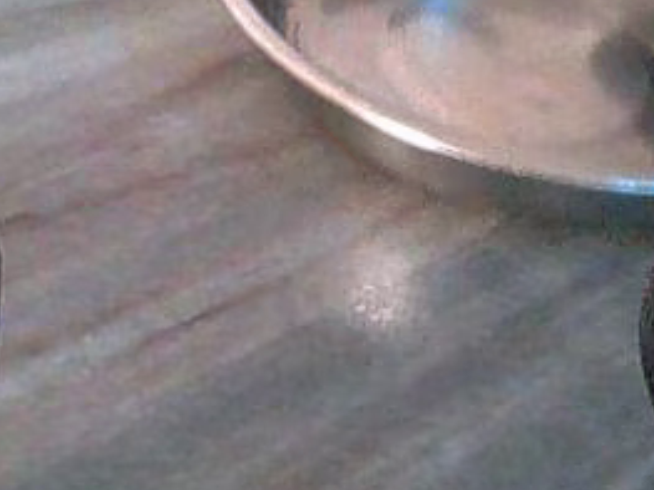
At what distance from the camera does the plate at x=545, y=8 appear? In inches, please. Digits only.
10.5
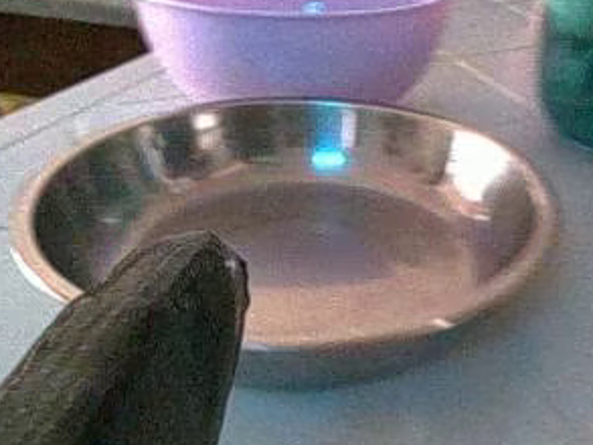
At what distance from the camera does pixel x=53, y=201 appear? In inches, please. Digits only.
10.2
